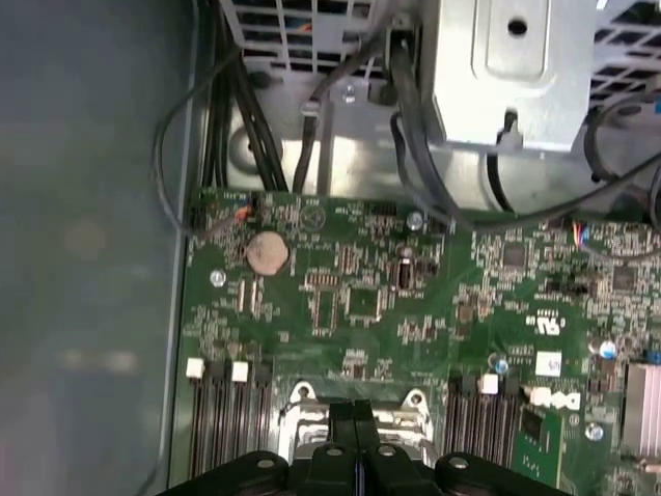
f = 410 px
Input: Does the motherboard near (x=360, y=300) or the spot at pixel (x=574, y=103) sit farther from the camera?
Output: motherboard near (x=360, y=300)
Input: Camera-wise, the spot at pixel (x=33, y=464) or the spot at pixel (x=307, y=268), which is closer?
Output: spot at pixel (x=33, y=464)
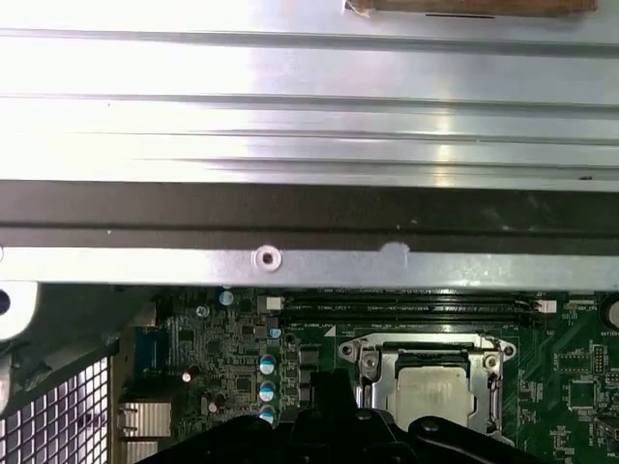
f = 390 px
Input: Does the spot at pixel (x=488, y=289) or the cpu near (x=430, y=394) sit farther from the camera?
Output: cpu near (x=430, y=394)
Input: Camera-wise, the case wall near (x=309, y=262) or the spot at pixel (x=509, y=304), which is closer?
Output: case wall near (x=309, y=262)
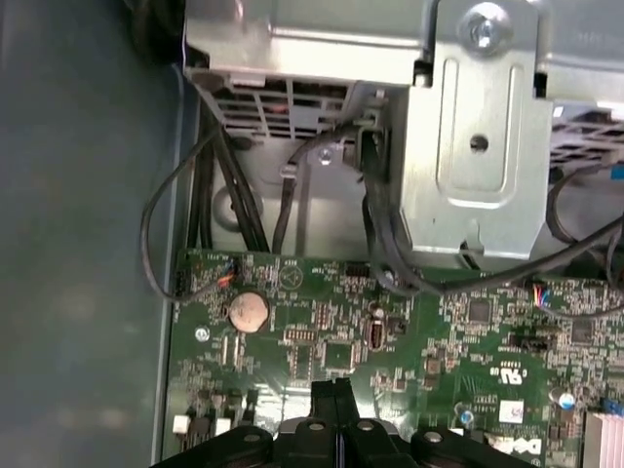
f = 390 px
Input: Does the metal drive cage near (x=478, y=146) or the spot at pixel (x=29, y=359) sit farther from the camera?
Output: metal drive cage near (x=478, y=146)
